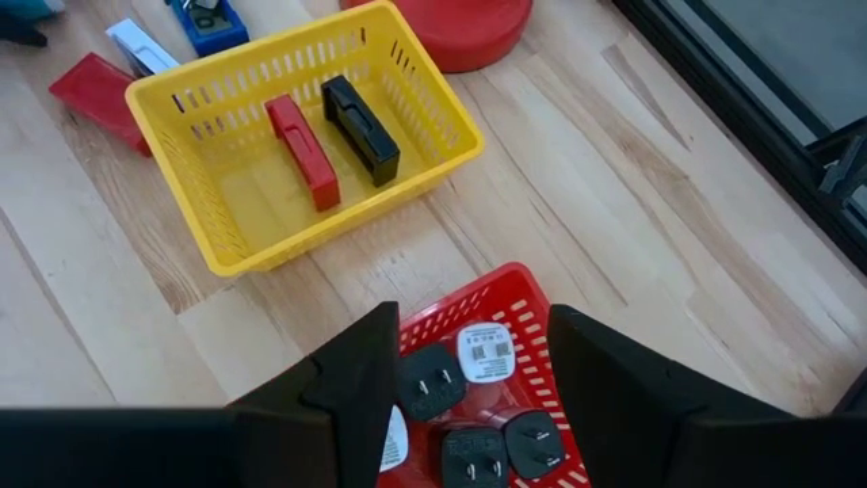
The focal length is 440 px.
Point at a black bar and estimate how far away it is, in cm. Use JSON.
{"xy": [361, 129], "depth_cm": 25.8}
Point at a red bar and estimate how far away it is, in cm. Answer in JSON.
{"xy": [301, 153], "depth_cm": 24.6}
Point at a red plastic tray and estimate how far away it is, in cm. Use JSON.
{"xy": [522, 305], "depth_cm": 23.2}
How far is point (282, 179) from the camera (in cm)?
27.3
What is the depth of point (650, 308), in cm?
29.4
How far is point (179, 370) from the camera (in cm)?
23.4
